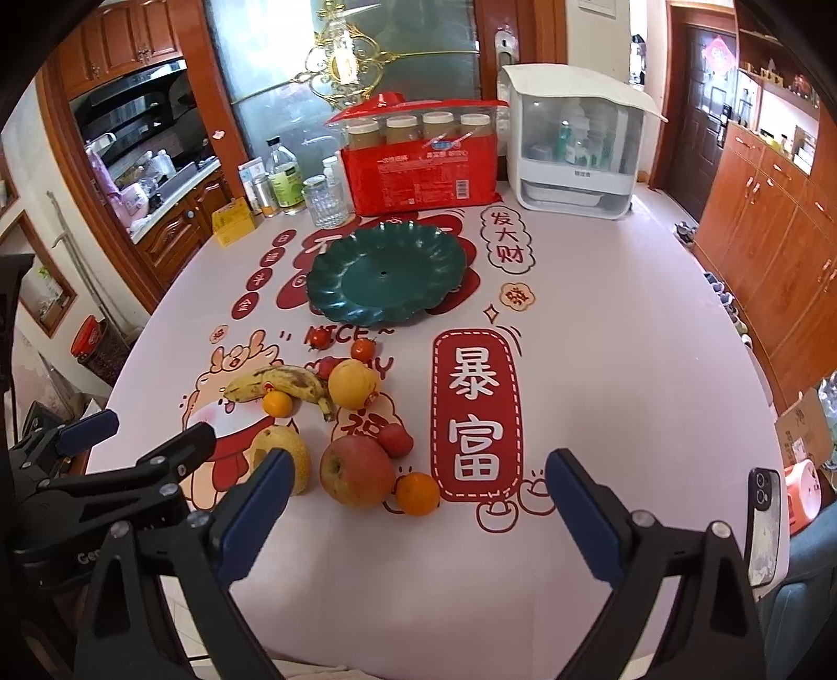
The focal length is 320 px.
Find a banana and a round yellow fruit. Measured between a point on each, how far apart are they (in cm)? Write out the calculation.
Banana: pixel (294, 381), depth ≈ 34.0 cm
Round yellow fruit: pixel (353, 383), depth ≈ 31.2 cm
Gap across the image ≈ 7.5 cm
Depth gap = 34.0 - 31.2 = 2.8 cm
Straight-line distance = √(gap across the image² + depth gap²) = √(7.5² + 2.8²) = 8.0 cm
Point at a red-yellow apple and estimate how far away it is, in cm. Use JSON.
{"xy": [355, 471], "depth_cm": 24.9}
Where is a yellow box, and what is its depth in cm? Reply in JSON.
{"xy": [234, 223], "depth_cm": 60.9}
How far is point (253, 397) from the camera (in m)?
0.36
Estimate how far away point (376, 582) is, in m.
0.24
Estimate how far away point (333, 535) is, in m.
0.27
